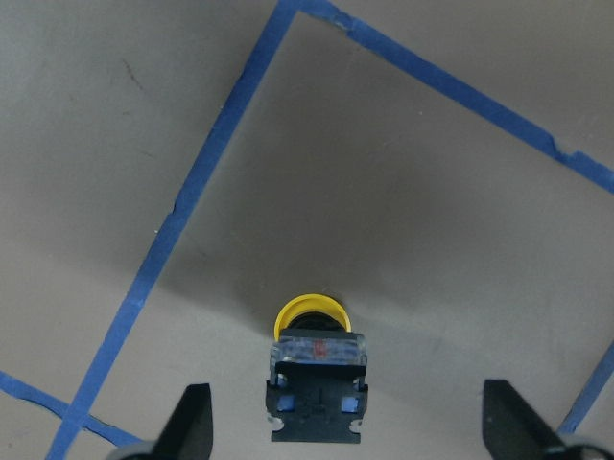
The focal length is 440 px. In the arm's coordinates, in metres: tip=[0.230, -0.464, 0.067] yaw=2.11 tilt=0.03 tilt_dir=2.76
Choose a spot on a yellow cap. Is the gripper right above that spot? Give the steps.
Yellow cap: at (310, 302)
Where the gripper would land: (344, 391)
Gap right in the image ≈ -0.010 m
Gap up in the image ≈ 0.016 m
Image right, in the arm's axes = (cos(yaw), sin(yaw)) = (cos(2.11), sin(2.11)) = (-0.513, 0.858)
Image up, in the arm's axes = (-sin(yaw), cos(yaw)) = (-0.858, -0.513)
Move = gap right × image right + gap up × image up = -0.010 × (-0.513, 0.858) + 0.016 × (-0.858, -0.513) = (-0.009, -0.017) m
Goal = tip + move = (0.230, -0.464) + (-0.009, -0.017) = (0.221, -0.481) m
Distance to move = √((-0.009)² + (-0.017)²) = 0.019 m
Lined up (within 0.02 m)? 0.019 < 0.02, so yes
